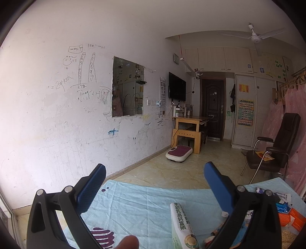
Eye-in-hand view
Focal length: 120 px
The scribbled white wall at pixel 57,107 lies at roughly 76.7 centimetres from the camera.
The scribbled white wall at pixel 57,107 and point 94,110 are 41.1 centimetres apart.
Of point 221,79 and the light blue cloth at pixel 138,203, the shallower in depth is the light blue cloth at pixel 138,203.
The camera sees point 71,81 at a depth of 82.9 centimetres.
